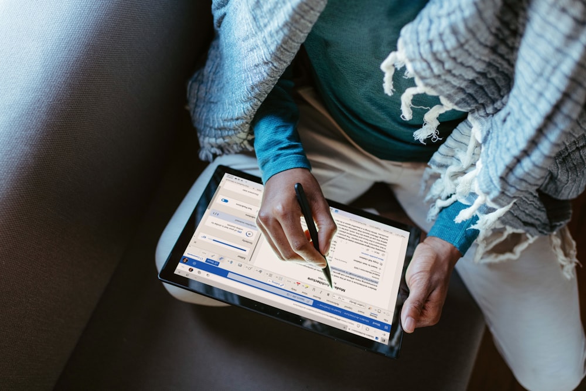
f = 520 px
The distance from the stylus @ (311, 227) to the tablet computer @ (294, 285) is 82 mm.
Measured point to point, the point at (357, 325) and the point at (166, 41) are 438 mm apart.
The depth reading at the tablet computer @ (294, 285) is 632 mm.
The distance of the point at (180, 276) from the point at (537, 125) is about 428 mm.
